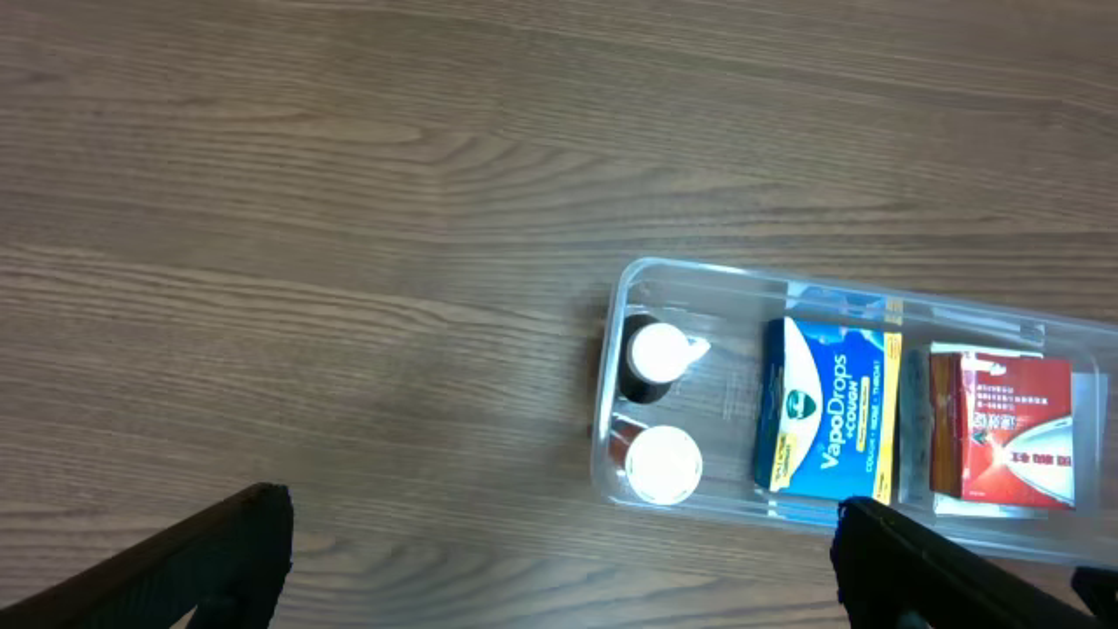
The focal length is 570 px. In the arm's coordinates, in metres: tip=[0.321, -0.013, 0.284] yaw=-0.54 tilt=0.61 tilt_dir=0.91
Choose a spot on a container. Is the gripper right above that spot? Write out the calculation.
Container: pixel (720, 303)
Going straight down, the gripper lands at: (519, 427)
Error right in the image ~ 0.126 m
Error up in the image ~ 0.080 m
Image right, in the arm's axes = (cos(yaw), sin(yaw)) = (cos(-0.54), sin(-0.54)) = (0.858, -0.514)
Image up, in the arm's axes = (-sin(yaw), cos(yaw)) = (0.514, 0.858)
Move = error right * image right + error up * image up = 0.126 * (0.858, -0.514) + 0.080 * (0.514, 0.858) = (0.149, 0.004) m
New position = tip + move = (0.321, -0.013) + (0.149, 0.004) = (0.470, -0.009) m
Length of the move = sqrt(0.149**2 + 0.004**2) = 0.149 m
Lined up (within 0.02 m)? 0.149 >= 0.02, so no
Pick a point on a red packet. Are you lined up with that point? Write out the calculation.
Red packet: pixel (1019, 470)
Going straight down, the gripper lands at: (519, 427)
Error right in the image ~ 0.286 m
Error up in the image ~ -0.020 m
Image right, in the arm's axes = (cos(yaw), sin(yaw)) = (cos(-0.54), sin(-0.54)) = (0.858, -0.514)
Image up, in the arm's axes = (-sin(yaw), cos(yaw)) = (0.514, 0.858)
Move = error right * image right + error up * image up = 0.286 * (0.858, -0.514) + (-0.020) * (0.514, 0.858) = (0.235, -0.164) m
New position = tip + move = (0.321, -0.013) + (0.235, -0.164) = (0.556, -0.177) m
Length of the move = sqrt(0.235**2 + (-0.164)**2) = 0.287 m
Lined up (within 0.02 m)? 0.287 >= 0.02, so no
